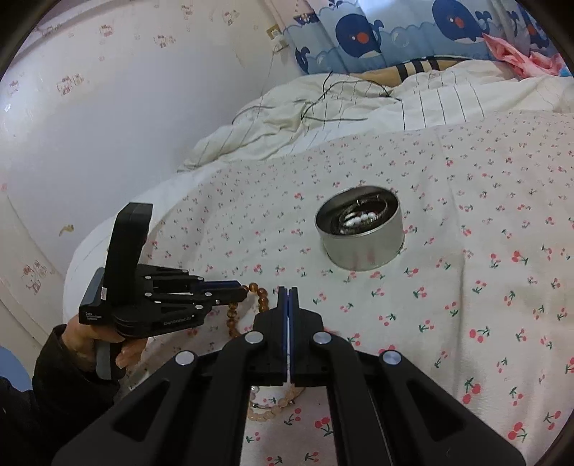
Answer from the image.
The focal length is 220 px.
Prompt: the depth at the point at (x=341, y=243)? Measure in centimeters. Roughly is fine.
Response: 21 cm

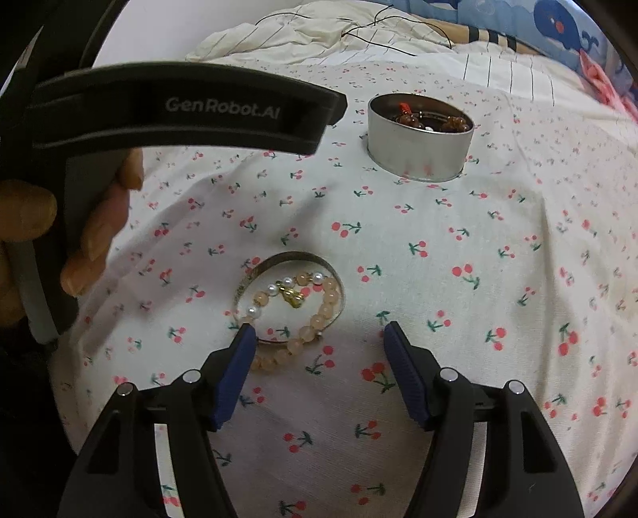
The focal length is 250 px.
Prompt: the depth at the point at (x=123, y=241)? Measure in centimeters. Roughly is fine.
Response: 19 cm

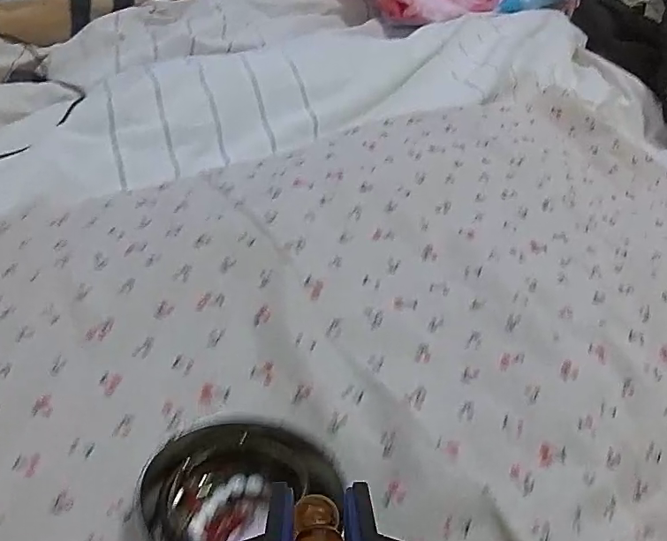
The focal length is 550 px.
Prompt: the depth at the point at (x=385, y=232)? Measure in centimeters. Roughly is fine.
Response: 45 cm

